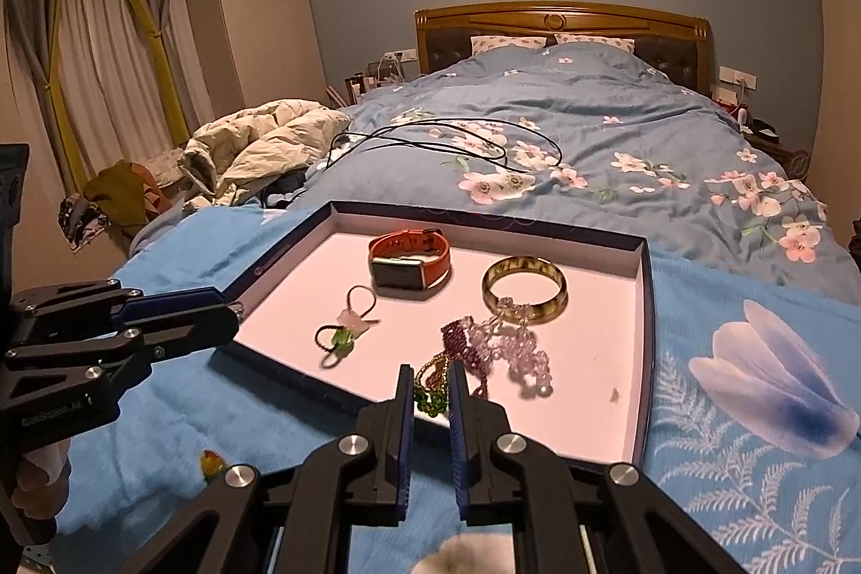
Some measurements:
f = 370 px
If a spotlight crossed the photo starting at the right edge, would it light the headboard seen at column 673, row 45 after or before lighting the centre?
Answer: before
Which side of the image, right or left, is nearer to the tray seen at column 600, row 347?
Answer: right
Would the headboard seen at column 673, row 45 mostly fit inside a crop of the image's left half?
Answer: no
